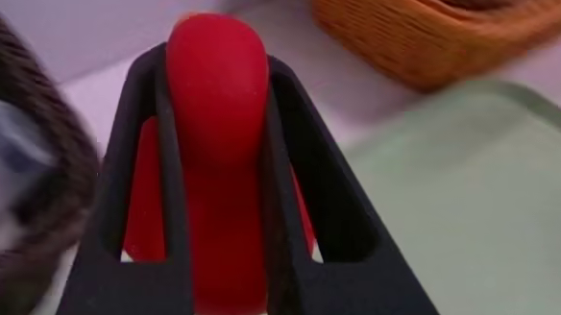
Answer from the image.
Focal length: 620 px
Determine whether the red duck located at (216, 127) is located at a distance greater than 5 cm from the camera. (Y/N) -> Y
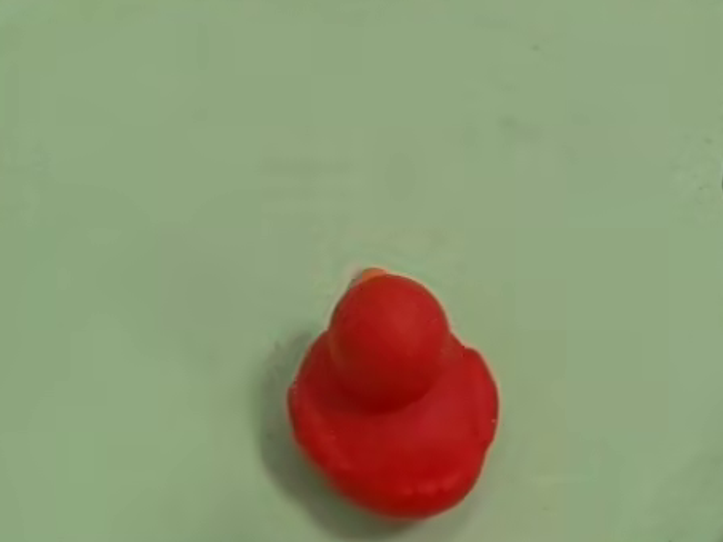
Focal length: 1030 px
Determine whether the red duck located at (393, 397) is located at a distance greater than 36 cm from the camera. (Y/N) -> N
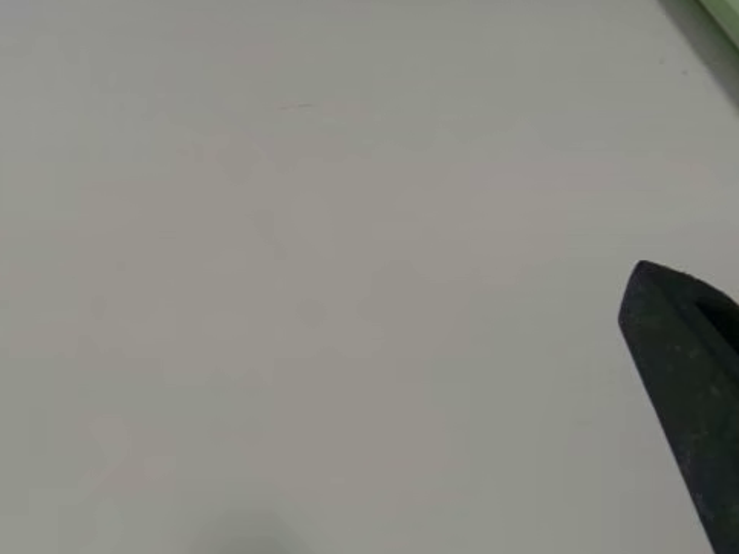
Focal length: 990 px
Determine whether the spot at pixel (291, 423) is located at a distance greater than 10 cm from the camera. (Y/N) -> Y
